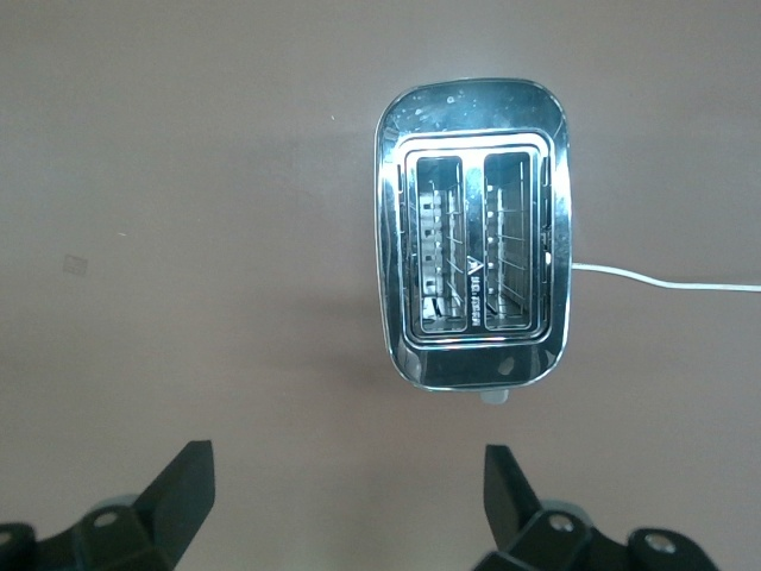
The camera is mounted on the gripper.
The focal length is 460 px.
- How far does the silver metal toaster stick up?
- 18.3 centimeters.
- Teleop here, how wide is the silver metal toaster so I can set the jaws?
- 15.3 centimeters.
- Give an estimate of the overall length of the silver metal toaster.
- 24.6 centimeters.
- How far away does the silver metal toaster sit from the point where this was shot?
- 35.9 centimeters.
